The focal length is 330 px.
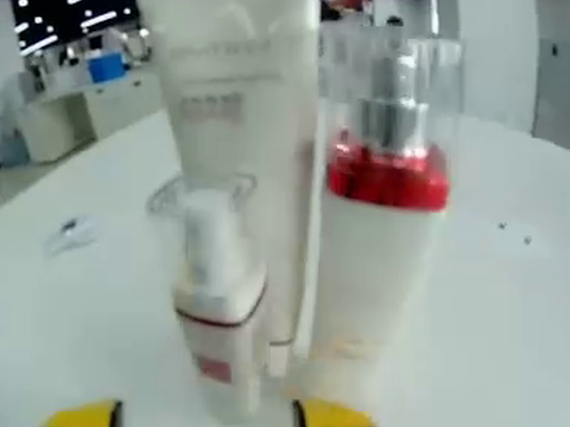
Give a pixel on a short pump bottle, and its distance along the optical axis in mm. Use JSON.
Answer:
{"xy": [219, 309], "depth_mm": 96}

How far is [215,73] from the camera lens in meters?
0.093

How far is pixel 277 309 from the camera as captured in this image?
0.135 metres

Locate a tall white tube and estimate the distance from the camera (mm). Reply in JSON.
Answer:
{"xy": [230, 92], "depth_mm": 95}

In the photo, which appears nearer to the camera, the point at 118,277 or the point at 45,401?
the point at 45,401

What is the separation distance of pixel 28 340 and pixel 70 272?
3.18 inches

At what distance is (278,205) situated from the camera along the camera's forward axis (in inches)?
4.31

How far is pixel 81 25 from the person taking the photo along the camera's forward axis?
159.62 inches

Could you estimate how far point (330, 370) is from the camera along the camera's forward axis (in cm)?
13.1

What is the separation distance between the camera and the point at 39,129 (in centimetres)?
255.8

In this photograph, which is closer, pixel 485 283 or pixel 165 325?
pixel 165 325

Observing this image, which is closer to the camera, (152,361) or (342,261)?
(342,261)

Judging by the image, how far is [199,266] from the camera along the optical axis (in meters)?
0.096

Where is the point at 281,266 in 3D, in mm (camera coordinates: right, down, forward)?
(-1, 20, 123)

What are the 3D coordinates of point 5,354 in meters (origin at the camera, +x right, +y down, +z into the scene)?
(-0.197, 0.099, 0.153)

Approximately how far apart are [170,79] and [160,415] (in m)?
0.158

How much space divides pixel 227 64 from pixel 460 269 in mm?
237

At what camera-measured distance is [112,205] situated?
34.0cm

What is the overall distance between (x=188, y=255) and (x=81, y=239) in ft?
0.834

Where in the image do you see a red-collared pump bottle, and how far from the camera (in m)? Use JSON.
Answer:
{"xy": [381, 216], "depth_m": 0.087}
